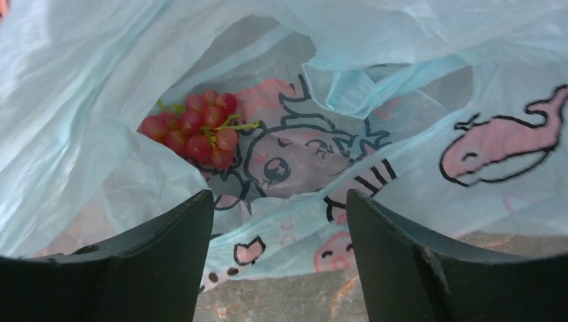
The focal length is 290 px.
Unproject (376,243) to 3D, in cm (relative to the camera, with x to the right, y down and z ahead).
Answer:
(3.4, 2.9, 10.4)

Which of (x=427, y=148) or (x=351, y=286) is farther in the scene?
(x=351, y=286)

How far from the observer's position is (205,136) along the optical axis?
0.238 metres

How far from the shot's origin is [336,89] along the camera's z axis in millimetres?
242

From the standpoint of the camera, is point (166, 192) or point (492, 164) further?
point (166, 192)

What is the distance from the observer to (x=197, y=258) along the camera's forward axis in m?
0.120

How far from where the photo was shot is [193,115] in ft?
0.775

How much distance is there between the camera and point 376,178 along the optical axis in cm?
16.5

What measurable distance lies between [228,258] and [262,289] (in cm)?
9.1

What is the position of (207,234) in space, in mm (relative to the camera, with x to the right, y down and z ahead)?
(-36, 34, 138)

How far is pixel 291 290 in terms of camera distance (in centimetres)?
24.3

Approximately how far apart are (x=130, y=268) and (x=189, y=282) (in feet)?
0.157

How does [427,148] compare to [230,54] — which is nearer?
[427,148]

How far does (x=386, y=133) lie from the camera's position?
0.237 metres

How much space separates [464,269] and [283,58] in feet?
0.782

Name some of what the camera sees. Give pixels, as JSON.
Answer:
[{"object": "plastic bag", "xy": [80, 101]}]

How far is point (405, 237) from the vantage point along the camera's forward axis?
8.5 centimetres

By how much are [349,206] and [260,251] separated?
62 millimetres
